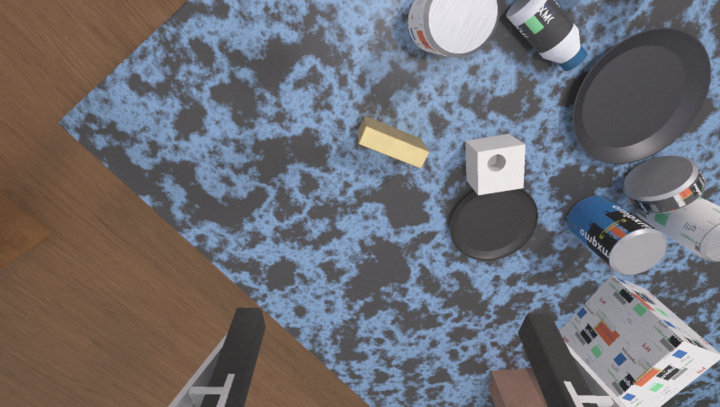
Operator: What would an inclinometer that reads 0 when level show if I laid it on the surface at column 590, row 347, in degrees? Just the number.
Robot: 90
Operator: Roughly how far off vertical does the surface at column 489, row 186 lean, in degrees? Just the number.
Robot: 90
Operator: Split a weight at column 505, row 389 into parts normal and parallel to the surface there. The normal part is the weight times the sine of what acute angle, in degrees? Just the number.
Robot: 0
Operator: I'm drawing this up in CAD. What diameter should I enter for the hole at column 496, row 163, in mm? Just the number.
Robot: 24
